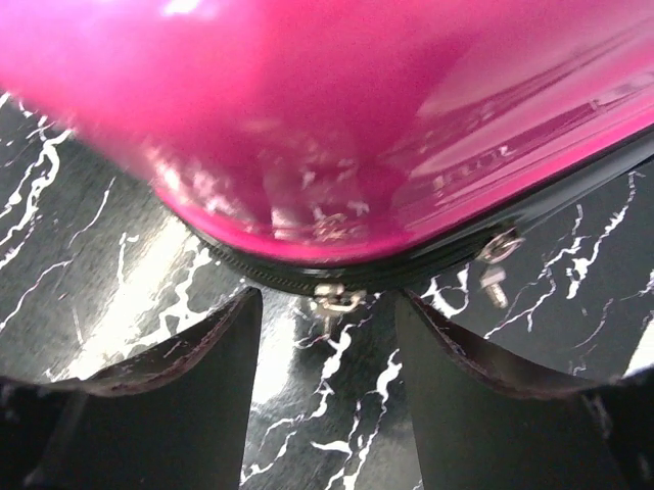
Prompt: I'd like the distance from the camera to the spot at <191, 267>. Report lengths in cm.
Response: 25.3 centimetres

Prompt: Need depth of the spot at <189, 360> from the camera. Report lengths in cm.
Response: 8.4 centimetres

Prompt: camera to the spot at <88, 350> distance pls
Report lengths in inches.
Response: 9.8 inches

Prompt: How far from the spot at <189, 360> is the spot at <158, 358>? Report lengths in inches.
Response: 0.3 inches

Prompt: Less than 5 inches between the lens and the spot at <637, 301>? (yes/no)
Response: No

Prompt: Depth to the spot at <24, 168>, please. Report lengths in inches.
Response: 10.5 inches

